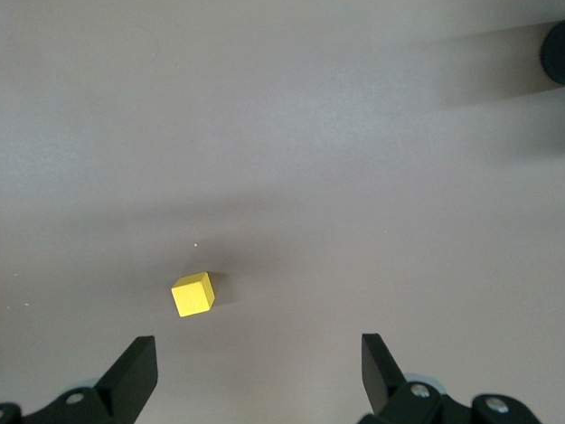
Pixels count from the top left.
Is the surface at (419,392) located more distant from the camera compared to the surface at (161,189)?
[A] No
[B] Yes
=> A
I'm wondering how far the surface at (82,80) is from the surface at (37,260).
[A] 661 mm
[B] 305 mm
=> B
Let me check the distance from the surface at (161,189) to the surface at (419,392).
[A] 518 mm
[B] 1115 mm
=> A
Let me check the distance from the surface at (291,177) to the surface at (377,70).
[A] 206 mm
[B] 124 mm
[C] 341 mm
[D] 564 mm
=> A
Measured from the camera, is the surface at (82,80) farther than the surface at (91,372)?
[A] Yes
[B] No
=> B
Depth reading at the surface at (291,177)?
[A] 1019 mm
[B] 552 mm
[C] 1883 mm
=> B
